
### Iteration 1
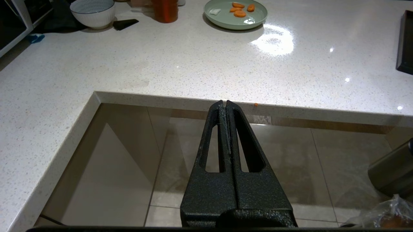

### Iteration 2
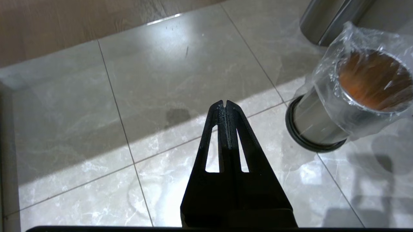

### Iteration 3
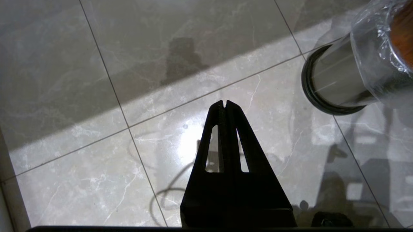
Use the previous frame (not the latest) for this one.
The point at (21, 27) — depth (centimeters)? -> 100.0
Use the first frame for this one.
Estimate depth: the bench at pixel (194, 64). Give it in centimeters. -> 51.7
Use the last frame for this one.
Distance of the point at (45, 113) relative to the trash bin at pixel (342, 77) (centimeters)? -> 86.5
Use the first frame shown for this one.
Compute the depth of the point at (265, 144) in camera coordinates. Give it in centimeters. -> 139.4
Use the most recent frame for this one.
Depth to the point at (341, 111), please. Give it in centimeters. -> 64.7
